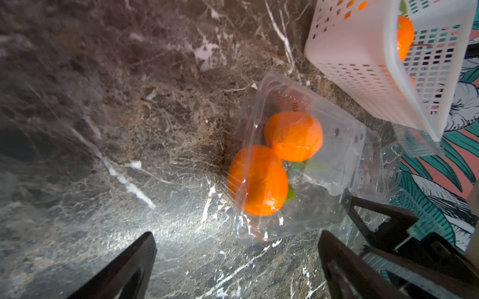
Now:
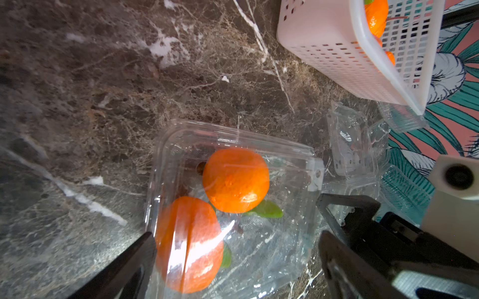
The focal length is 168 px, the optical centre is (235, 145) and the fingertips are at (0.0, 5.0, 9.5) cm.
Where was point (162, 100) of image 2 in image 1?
[199, 99]
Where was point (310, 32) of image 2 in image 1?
[339, 51]
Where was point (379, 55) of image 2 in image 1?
[404, 79]
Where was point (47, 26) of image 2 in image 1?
[116, 26]
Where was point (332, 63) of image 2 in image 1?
[356, 82]
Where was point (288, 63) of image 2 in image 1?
[312, 77]
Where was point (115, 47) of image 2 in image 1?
[166, 48]
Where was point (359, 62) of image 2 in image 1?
[383, 84]
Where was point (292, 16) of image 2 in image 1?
[322, 35]
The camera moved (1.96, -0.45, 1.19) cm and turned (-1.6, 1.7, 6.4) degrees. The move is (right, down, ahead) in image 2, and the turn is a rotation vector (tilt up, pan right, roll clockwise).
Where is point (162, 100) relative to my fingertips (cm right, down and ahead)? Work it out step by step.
Match in image 1: (199, 99)
Lens distortion: small
With the camera's turn undone = (199, 99) rotated by (1.6, -1.7, -6.4) degrees = (188, 98)
Disparity in x = 188 - 162 = 26 px
Pixels from centre = 188 - 235 = -47 px
Depth = (focal length · move right - pixels from centre · move ahead) / disparity = (168 · 1.96 - (-47) · 1.19) / 26 = (329.28 - (-55.93)) / 26 = 385.21 / 26 = 14.8 cm
Right of the camera ≈ -6.4 cm
Down from the camera ≈ -3.7 cm
From the fingertips = (right, down, depth) - fingertips = (-6.4, -3.7, 14.8) - (0.0, 5.0, 9.5) = (-6.4, -8.7, 5.3) cm
Would closing now pinch that exact spot? no
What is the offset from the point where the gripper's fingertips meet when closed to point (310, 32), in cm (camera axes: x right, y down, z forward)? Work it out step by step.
Match in image 1: (339, 51)
Lens distortion: small
With the camera's turn undone = (339, 51) rotated by (1.6, -1.7, -6.4) degrees = (323, 36)
Disparity in x = 323 - 310 = 13 px
Pixels from centre = 323 - 235 = 88 px
Depth = (focal length · move right - pixels from centre · move ahead) / disparity = (168 · 1.96 - 88 · 1.19) / 13 = (329.28 - 104.72) / 13 = 224.56 / 13 = 17.3 cm
Right of the camera ≈ 7.8 cm
Down from the camera ≈ -10.9 cm
From the fingertips = (right, down, depth) - fingertips = (7.8, -10.9, 17.3) - (0.0, 5.0, 9.5) = (7.8, -15.9, 7.8) cm
Would closing now pinch that exact spot? no
